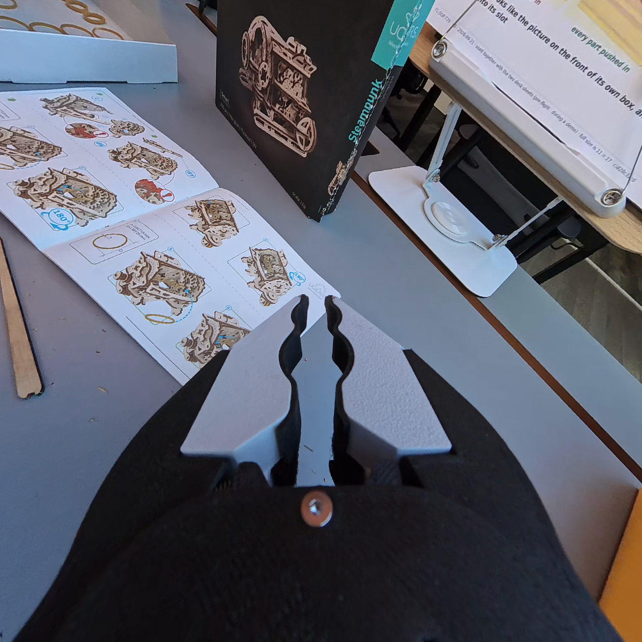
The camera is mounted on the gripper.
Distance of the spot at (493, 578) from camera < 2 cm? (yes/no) no
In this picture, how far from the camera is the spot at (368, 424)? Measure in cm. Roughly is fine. It's about 7 cm away.
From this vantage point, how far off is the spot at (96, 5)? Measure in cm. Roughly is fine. 32 cm from the camera.
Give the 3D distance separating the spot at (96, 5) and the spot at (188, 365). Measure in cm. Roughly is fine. Straight line: 47 cm.
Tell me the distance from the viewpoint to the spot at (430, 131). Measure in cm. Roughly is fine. About 296 cm from the camera.
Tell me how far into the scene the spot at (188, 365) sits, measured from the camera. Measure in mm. Approximately 166 mm.
